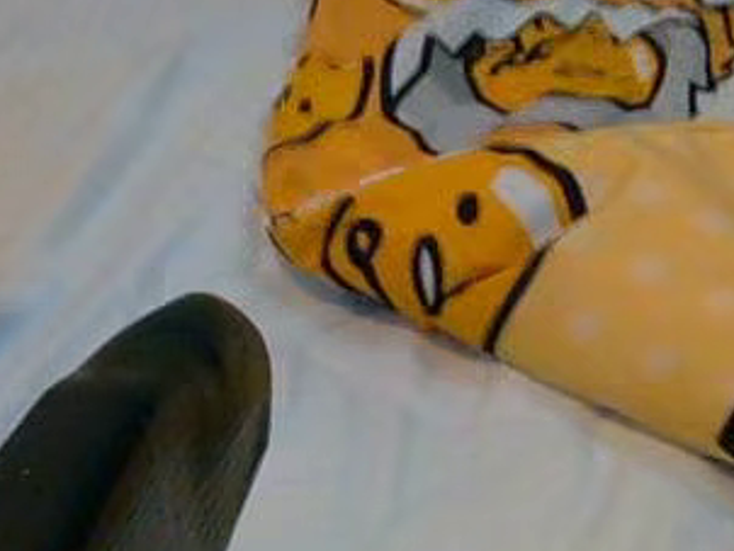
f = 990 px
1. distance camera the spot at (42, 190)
0.448 m
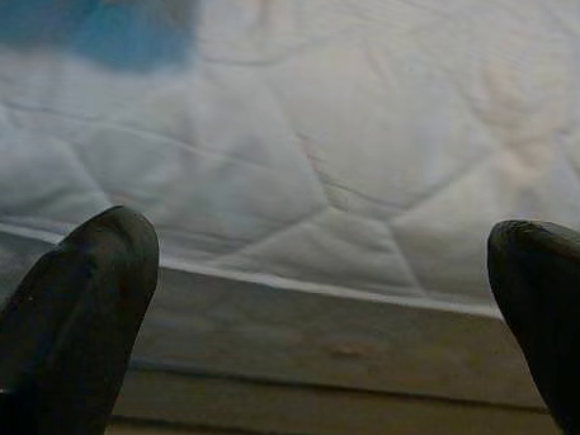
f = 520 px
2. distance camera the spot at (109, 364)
0.077 m
